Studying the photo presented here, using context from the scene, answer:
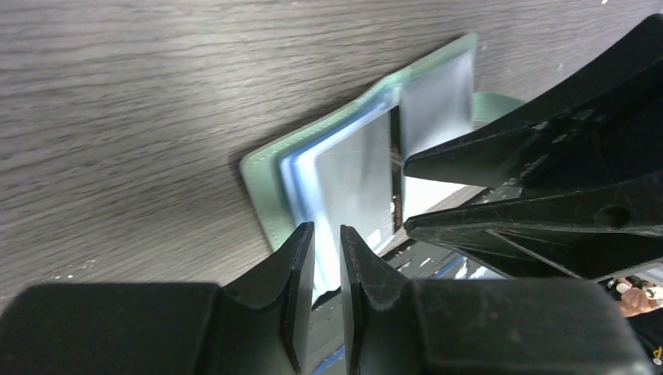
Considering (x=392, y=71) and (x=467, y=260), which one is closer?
(x=392, y=71)

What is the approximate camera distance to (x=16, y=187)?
0.089 m

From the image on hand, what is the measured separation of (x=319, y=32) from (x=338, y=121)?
0.122 ft

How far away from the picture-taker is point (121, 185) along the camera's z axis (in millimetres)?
106

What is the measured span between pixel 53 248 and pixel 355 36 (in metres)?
0.133

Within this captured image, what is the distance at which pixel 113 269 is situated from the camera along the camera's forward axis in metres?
0.115

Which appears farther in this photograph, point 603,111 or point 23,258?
point 603,111

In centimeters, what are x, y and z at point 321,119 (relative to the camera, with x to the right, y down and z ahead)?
(-0.4, -3.0, 14.5)

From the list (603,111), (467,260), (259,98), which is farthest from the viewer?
(467,260)

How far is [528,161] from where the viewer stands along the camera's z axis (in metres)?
0.179

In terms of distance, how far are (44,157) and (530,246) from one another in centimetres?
18.2

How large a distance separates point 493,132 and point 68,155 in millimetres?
170

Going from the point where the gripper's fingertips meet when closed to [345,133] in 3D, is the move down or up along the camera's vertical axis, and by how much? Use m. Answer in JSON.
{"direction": "up", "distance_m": 0.043}

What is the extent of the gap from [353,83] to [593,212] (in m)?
0.108

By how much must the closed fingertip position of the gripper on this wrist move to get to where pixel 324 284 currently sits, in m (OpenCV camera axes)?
(-0.001, 0.035, 0.038)

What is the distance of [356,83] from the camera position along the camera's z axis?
15.5 centimetres

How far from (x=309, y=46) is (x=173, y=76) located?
0.053 m

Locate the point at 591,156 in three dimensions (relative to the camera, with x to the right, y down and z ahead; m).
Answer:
(0.125, -0.015, 0.160)

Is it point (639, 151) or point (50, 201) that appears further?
point (639, 151)

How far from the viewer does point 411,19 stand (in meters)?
0.162

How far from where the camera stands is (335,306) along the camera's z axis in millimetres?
219

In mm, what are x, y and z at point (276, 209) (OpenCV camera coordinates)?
(-24, 9, 148)

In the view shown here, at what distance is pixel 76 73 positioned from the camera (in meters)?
0.088

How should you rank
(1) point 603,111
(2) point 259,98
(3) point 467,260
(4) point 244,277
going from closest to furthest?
(4) point 244,277 → (2) point 259,98 → (1) point 603,111 → (3) point 467,260

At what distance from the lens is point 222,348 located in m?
0.040

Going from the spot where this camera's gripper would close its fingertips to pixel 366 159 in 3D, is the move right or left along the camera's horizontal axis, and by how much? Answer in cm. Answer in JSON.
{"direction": "right", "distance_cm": 2.0}

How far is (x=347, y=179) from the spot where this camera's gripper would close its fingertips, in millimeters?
30
